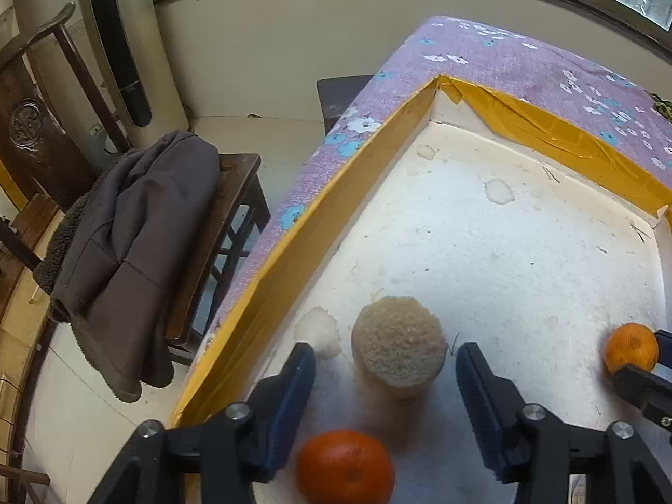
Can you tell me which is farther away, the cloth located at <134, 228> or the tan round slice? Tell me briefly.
Probably the cloth.
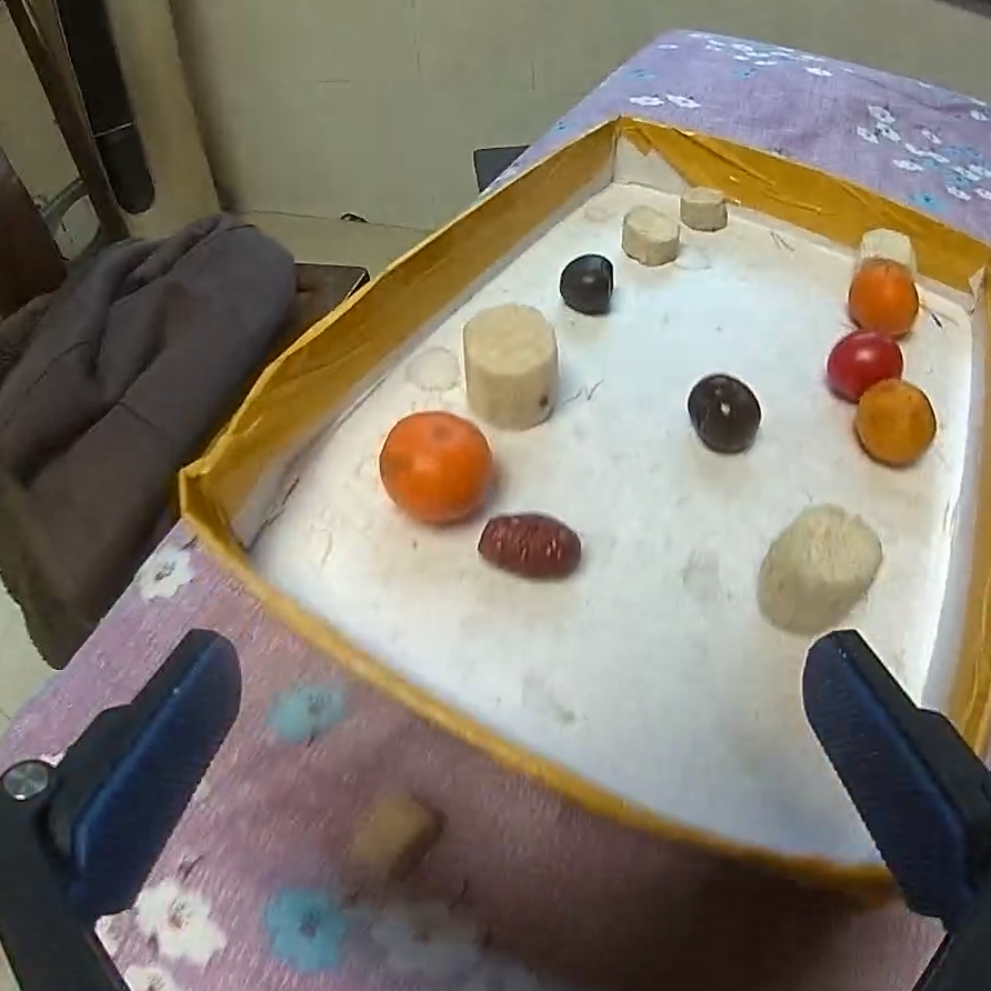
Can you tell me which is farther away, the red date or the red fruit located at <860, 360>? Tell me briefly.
Probably the red fruit.
